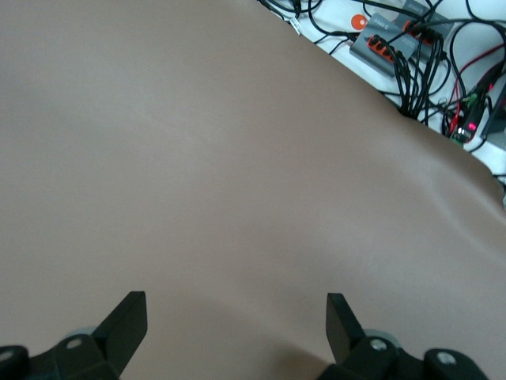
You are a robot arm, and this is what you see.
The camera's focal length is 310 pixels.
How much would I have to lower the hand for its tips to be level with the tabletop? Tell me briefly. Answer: The drop is 374 millimeters.
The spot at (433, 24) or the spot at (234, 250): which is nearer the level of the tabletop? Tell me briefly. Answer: The spot at (234, 250) is lower.
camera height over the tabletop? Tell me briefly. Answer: It's 537 millimeters up.
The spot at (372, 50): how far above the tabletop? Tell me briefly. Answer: Its height is 16 millimeters.
